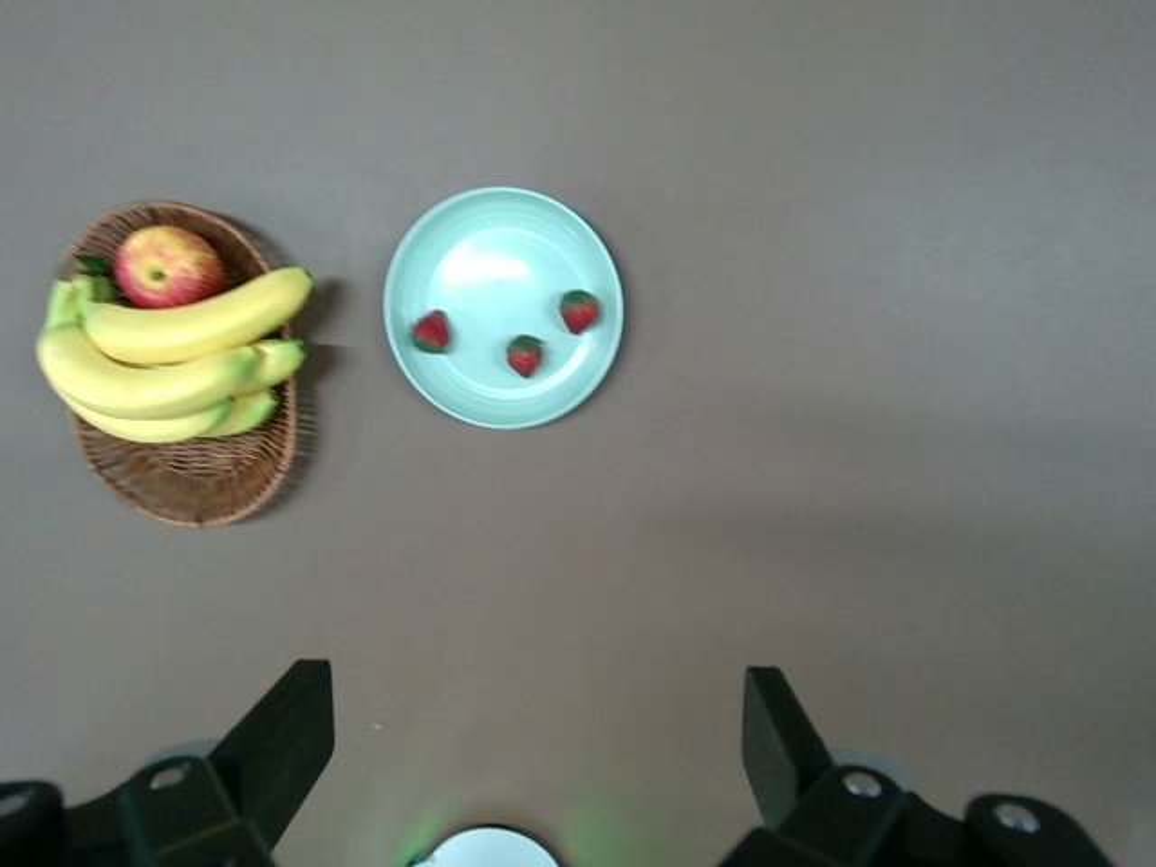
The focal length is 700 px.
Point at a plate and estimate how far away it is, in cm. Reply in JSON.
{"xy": [495, 253], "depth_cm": 59.1}
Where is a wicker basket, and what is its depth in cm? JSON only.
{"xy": [194, 483], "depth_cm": 63.8}
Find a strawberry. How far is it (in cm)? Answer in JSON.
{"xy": [580, 306], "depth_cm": 57.2}
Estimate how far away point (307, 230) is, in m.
0.60
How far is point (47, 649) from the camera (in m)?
0.69
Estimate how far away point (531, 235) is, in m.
0.59
